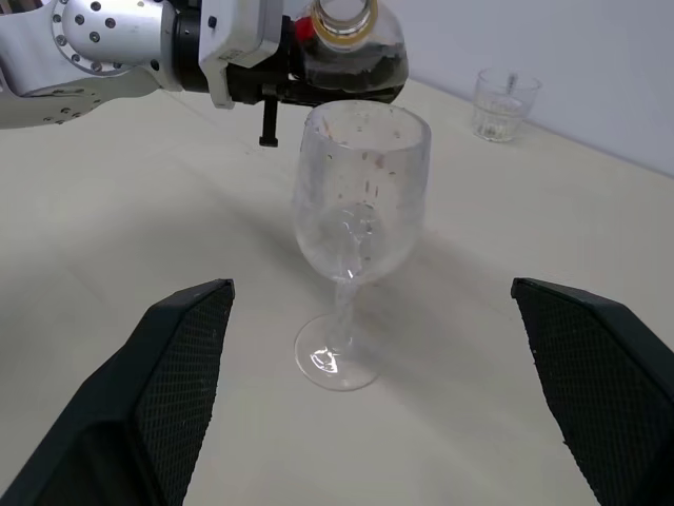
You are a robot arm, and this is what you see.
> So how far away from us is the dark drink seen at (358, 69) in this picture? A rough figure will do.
23 cm.
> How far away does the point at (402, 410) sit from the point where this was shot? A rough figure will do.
26 cm.
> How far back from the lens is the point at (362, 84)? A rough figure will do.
24 cm.
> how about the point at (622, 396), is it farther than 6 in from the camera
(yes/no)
No.
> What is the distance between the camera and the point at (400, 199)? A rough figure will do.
19 cm.
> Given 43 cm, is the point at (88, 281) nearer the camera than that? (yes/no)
Yes.
